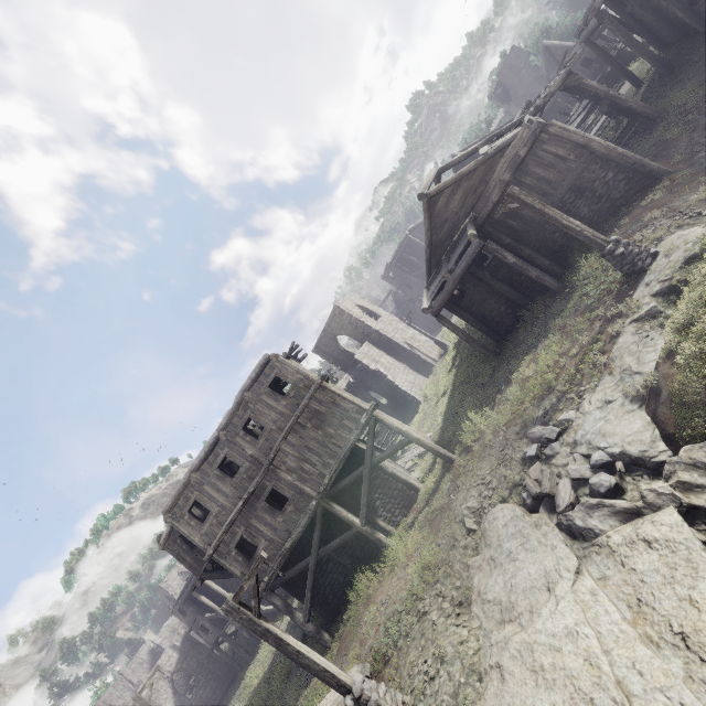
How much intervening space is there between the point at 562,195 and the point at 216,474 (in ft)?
67.1

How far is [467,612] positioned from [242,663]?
3967cm

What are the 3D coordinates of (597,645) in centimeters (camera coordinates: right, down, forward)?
(374, 448, 540)

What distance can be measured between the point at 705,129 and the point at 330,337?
28.4 meters

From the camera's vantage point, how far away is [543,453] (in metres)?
10.1

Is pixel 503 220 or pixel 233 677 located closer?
pixel 503 220

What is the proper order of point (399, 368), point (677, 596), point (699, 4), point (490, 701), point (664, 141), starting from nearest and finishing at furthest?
1. point (677, 596)
2. point (490, 701)
3. point (664, 141)
4. point (699, 4)
5. point (399, 368)

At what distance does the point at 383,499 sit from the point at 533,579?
1137 centimetres

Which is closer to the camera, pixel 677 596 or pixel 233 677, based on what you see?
pixel 677 596

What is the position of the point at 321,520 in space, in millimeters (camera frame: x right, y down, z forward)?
(-1428, 7590, 16031)

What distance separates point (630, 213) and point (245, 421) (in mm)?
18777

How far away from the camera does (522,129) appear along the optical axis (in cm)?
1550

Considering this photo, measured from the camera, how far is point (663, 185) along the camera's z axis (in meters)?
13.8

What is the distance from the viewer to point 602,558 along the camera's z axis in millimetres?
7145

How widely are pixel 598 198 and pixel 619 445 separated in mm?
12452

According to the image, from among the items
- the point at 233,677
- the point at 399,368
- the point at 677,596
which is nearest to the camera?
the point at 677,596

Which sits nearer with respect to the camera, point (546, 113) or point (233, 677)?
point (546, 113)

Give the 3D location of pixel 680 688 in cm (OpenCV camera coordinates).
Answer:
(394, 404, 425)

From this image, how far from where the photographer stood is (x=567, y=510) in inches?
332

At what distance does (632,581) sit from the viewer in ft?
20.6

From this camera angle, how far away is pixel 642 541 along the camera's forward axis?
6.50 meters

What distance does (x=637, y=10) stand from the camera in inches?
840

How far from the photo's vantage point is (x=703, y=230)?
380 inches
